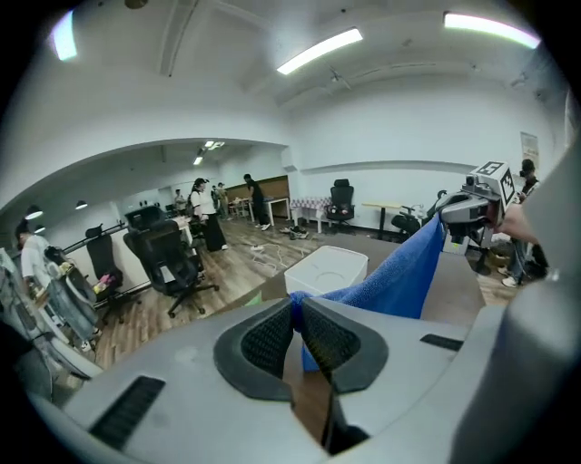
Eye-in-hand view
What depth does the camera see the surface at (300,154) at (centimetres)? 312.7
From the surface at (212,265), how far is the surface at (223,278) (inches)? 21.7
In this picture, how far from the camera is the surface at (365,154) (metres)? 2.236
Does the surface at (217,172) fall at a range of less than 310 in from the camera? Yep.
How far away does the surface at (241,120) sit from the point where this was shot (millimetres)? 2075
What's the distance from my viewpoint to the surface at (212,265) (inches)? 83.6
